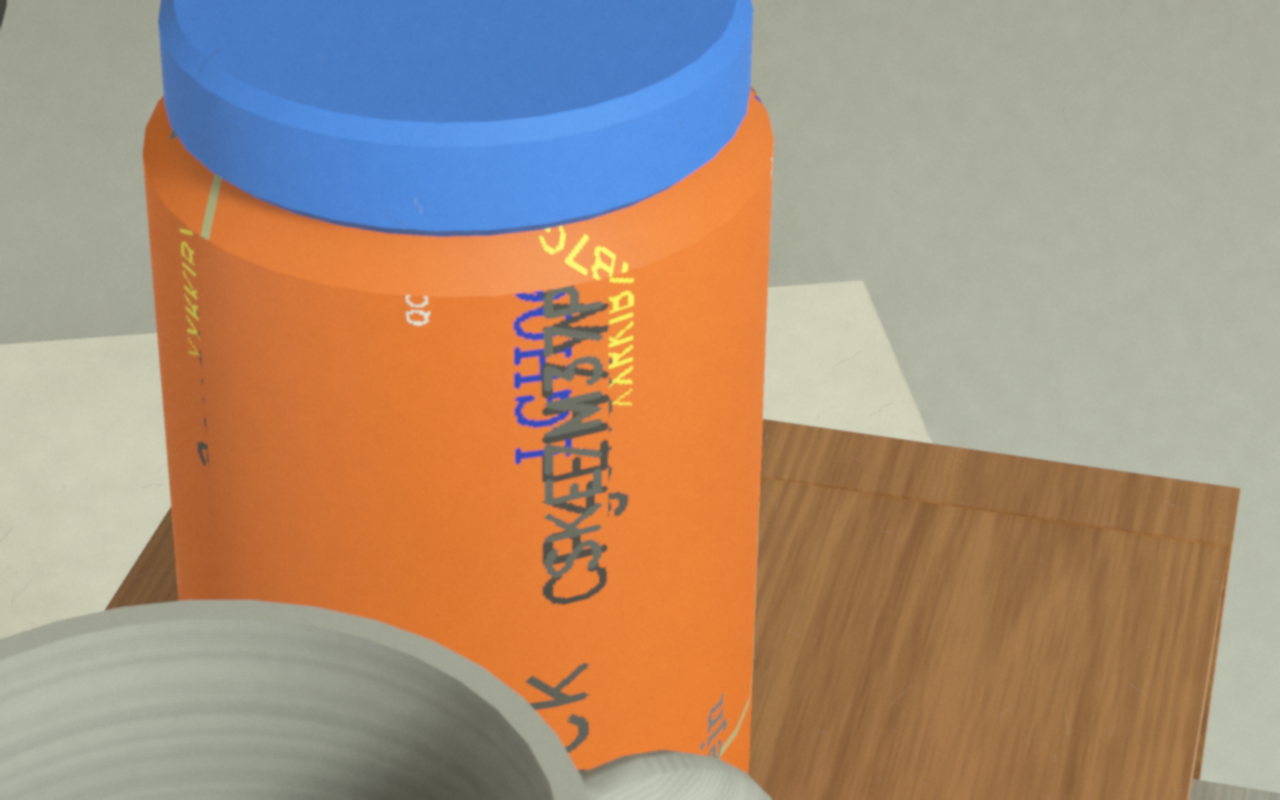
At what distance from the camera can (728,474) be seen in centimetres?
41.4

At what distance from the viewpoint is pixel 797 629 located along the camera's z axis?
0.50 metres

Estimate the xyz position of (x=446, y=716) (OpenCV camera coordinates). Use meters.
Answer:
(-0.019, 0.030, 0.312)

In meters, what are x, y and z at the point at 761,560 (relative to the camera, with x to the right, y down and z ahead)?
(0.019, 0.025, 0.516)

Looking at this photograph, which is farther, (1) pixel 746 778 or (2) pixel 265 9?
(2) pixel 265 9

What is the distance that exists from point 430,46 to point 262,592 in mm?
74

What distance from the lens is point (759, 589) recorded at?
20.07 inches

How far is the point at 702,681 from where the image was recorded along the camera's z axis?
1.401ft

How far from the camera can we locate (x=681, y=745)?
42.9 cm

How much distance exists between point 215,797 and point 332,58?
9.7 cm

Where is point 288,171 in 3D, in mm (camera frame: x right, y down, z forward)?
(-41, -26, 376)

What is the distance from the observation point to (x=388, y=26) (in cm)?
38.9

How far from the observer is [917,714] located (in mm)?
484

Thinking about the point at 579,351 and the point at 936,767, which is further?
the point at 936,767

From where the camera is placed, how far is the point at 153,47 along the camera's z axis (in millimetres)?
3573

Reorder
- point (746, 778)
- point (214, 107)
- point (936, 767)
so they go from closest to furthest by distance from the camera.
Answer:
point (746, 778), point (214, 107), point (936, 767)

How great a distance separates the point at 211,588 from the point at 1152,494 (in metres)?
0.18

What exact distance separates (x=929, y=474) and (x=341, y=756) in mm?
228

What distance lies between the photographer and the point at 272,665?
0.32 metres

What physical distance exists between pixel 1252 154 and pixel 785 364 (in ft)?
6.29

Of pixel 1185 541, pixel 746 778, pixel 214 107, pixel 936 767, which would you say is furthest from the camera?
pixel 1185 541

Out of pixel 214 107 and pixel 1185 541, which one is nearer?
pixel 214 107
